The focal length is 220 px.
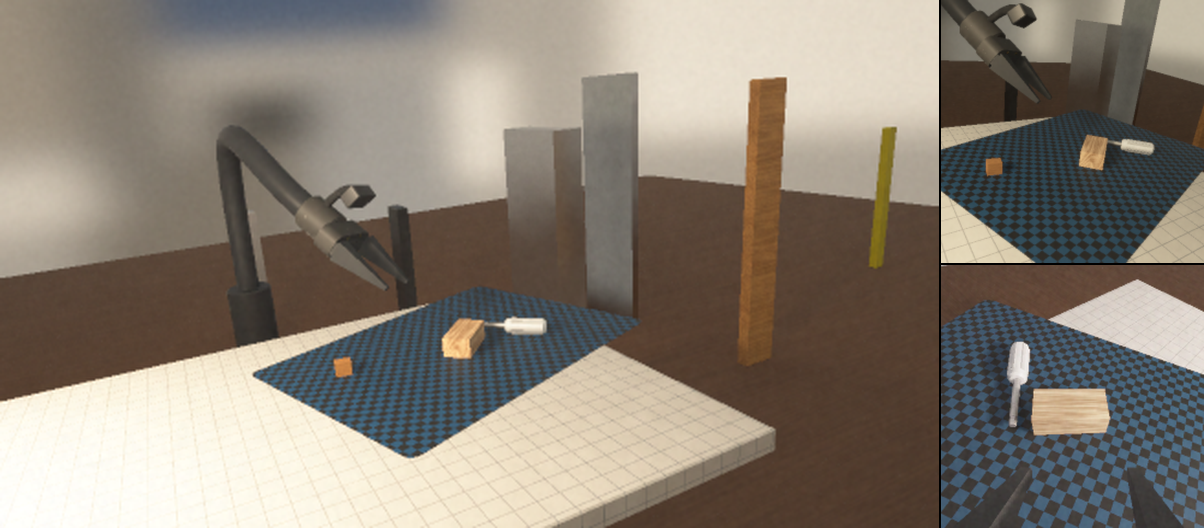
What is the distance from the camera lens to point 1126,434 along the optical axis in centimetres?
25.9

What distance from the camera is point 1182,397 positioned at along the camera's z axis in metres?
0.301

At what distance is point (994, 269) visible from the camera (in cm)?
191.2

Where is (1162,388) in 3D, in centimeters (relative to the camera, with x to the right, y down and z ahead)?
(13.4, -1.2, 31.2)

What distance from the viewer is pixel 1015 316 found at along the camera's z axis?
1.329ft

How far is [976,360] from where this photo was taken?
0.329 metres

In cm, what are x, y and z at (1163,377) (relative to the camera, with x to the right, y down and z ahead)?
(14.2, -2.9, 32.6)

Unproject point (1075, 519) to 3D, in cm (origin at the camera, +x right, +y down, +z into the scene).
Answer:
(0.5, 11.3, 20.1)

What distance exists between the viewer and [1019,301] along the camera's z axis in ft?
5.336

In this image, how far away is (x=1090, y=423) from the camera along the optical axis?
0.242 meters

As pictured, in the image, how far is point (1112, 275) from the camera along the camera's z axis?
6.666 ft

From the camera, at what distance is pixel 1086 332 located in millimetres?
388
